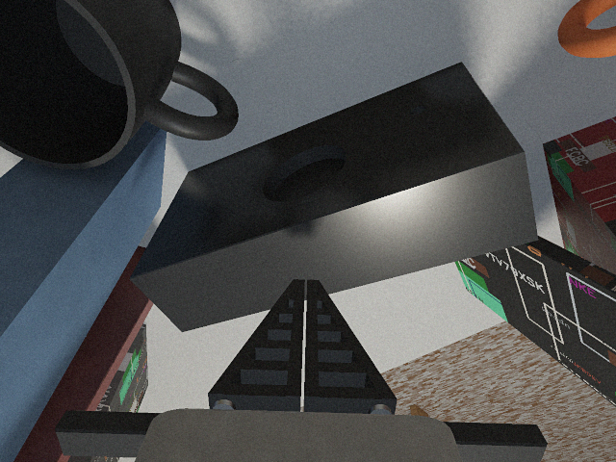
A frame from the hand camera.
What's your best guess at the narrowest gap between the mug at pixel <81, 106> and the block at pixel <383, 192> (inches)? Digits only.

1.1

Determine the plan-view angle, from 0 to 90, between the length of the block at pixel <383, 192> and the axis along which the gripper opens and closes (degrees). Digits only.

26

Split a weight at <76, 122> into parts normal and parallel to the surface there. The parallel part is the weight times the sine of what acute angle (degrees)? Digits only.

87

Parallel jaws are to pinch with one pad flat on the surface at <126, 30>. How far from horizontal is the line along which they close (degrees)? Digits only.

1

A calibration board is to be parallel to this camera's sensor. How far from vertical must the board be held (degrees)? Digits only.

51

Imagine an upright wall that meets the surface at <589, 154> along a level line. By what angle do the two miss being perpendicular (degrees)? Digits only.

90

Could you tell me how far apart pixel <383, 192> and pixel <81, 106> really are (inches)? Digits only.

6.2

